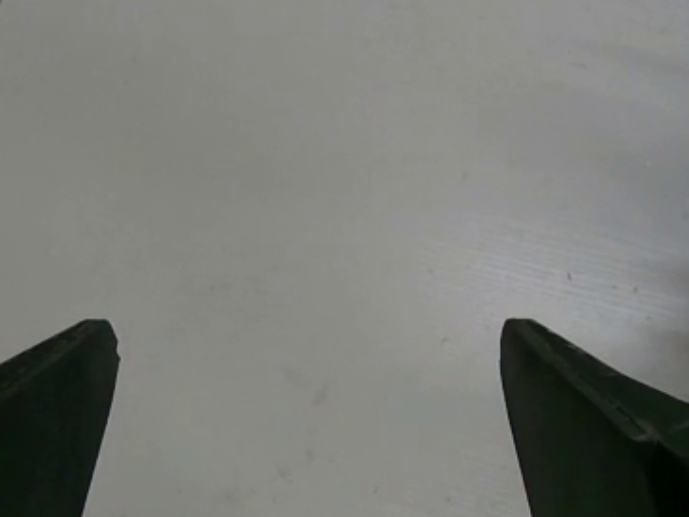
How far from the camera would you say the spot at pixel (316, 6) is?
0.506 m.
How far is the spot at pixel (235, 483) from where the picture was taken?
0.442 m.
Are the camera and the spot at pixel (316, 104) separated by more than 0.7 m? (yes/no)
No.
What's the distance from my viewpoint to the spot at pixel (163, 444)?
0.445 m.
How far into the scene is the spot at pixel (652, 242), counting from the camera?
0.483 m.
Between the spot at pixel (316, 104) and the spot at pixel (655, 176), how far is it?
0.231 m.
